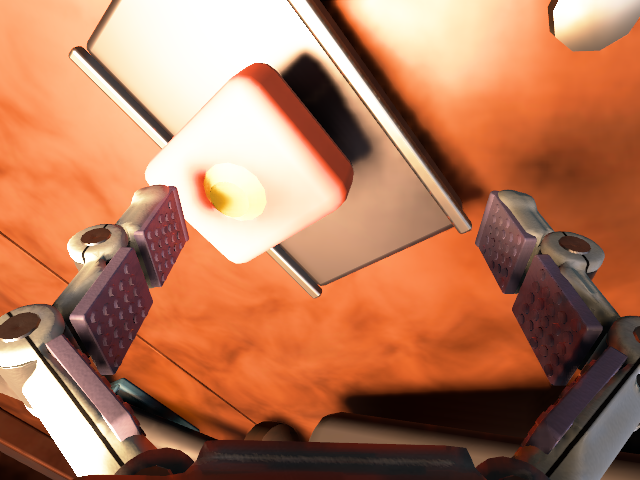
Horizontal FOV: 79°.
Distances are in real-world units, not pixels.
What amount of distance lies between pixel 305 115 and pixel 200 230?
2.64 inches

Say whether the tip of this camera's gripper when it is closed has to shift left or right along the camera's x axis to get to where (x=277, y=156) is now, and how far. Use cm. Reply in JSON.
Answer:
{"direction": "left", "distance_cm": 1.9}

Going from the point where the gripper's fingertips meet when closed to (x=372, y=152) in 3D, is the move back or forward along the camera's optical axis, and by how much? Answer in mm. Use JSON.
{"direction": "forward", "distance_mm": 42}

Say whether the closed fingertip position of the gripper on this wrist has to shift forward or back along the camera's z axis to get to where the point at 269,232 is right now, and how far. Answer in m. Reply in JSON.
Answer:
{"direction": "forward", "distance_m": 0.019}

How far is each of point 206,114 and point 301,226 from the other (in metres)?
0.054

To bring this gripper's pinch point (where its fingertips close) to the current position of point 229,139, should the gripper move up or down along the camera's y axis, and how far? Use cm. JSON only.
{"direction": "up", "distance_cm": 2.6}

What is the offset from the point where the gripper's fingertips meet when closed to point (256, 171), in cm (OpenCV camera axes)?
(-2.7, -1.6, 0.3)

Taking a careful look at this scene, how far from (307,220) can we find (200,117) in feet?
0.175

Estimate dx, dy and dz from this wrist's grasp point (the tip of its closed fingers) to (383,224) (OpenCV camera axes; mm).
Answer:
(29, 1, 66)

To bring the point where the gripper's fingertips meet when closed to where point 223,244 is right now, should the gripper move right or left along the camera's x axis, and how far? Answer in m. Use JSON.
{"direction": "left", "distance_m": 0.046}

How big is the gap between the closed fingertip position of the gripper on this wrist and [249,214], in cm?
3.4

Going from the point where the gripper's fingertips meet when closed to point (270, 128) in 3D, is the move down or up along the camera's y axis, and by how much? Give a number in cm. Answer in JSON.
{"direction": "up", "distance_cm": 2.8}

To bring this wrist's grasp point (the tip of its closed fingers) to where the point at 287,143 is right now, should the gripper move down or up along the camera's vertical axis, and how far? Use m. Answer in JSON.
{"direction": "up", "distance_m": 0.024}

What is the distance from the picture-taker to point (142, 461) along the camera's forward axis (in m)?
0.061

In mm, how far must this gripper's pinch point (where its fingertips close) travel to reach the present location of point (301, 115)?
38

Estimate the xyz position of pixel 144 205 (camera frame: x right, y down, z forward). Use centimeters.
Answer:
(-5.5, -1.1, 12.1)

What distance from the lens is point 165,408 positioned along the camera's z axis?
0.464 m

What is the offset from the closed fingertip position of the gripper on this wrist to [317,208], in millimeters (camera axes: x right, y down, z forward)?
(-5, -2, 7)

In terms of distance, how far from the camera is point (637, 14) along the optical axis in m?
0.140

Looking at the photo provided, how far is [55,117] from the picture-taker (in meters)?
0.244
